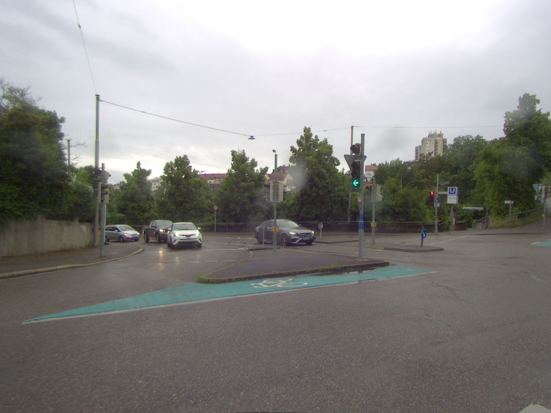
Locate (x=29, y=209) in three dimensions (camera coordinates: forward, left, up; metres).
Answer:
(14.38, 10.57, -0.13)

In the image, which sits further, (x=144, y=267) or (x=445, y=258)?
(x=445, y=258)

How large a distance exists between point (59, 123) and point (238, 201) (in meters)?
24.4

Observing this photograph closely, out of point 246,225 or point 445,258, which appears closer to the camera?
point 445,258

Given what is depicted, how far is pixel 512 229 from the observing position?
23.9 metres

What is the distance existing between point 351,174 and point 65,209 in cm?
1413

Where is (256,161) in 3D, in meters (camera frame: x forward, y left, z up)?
(40.98, 2.29, 5.24)

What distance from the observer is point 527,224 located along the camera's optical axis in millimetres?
26207

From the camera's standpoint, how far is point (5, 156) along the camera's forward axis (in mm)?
12736

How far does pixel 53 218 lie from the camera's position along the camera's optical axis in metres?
16.0

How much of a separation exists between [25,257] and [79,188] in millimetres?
5982

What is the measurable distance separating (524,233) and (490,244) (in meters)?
7.18

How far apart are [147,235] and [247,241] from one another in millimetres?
11887

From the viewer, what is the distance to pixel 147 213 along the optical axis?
47690 mm

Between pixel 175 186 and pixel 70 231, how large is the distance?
89.1 ft

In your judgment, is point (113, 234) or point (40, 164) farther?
point (113, 234)

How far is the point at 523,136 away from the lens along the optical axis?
105 ft

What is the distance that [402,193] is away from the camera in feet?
94.8

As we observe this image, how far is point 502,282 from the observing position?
25.1 feet

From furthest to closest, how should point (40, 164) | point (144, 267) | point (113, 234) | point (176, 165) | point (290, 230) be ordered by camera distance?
point (176, 165), point (113, 234), point (290, 230), point (40, 164), point (144, 267)

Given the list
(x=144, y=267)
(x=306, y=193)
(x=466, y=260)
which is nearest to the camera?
(x=144, y=267)

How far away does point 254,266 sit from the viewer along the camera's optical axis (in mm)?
9174

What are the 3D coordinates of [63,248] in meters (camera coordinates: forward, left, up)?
(16.77, 10.61, -2.03)
